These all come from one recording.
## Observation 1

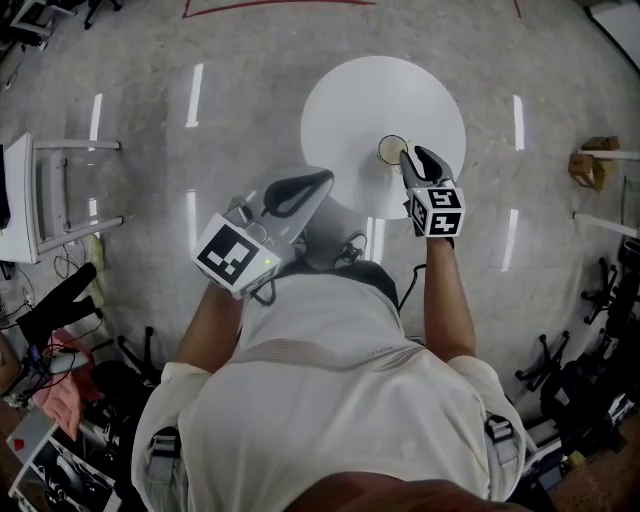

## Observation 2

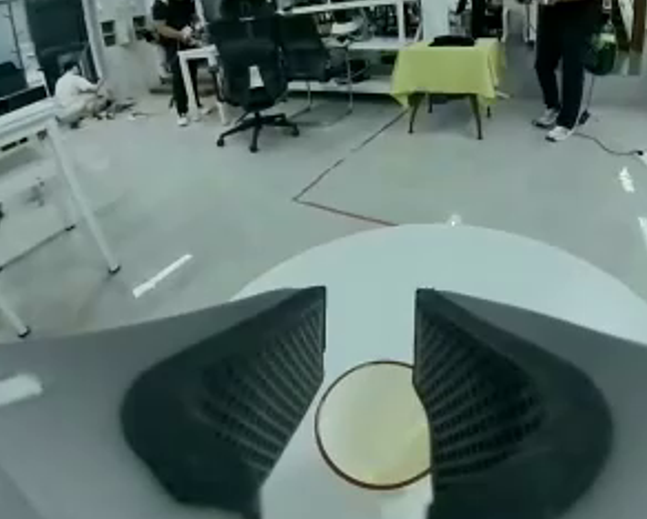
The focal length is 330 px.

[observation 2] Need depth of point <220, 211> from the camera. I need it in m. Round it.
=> Around 2.0 m.
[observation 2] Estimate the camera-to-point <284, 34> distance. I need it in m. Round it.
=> About 2.3 m from the camera.
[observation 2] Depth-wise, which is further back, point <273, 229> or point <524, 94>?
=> Point <524, 94> sits farther back.
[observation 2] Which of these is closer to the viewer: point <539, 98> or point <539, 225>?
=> Point <539, 225> is closest.
